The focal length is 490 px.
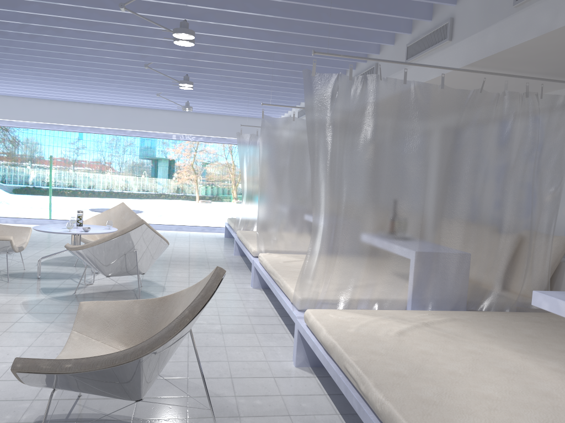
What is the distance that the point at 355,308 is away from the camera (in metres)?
3.14

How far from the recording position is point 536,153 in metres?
3.30

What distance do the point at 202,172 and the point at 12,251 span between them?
7078 mm

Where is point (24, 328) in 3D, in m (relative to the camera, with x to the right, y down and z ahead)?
(-1.84, 0.83, 3.48)

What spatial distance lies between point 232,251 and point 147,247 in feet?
11.4

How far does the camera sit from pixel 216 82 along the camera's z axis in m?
6.87

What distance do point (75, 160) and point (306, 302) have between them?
31.6ft

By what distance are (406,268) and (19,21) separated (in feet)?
13.3

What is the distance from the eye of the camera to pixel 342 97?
308 cm

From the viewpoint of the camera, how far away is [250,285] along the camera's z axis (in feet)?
17.5

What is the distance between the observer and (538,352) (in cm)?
241

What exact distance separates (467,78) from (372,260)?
1.55m

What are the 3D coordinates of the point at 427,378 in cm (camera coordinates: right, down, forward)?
(59, 68, 199)

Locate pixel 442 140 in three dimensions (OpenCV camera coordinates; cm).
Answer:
(106, -47, 323)

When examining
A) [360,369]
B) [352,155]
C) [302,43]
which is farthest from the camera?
[302,43]

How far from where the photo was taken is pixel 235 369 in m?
2.98

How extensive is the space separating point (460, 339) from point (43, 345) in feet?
8.41

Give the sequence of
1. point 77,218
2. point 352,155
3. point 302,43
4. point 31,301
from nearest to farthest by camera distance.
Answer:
point 352,155
point 31,301
point 302,43
point 77,218

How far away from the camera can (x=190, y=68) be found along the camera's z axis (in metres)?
6.12

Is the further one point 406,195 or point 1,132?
point 1,132

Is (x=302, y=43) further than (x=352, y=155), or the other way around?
(x=302, y=43)

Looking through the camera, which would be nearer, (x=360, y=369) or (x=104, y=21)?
(x=360, y=369)

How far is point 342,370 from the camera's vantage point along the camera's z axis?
227 centimetres
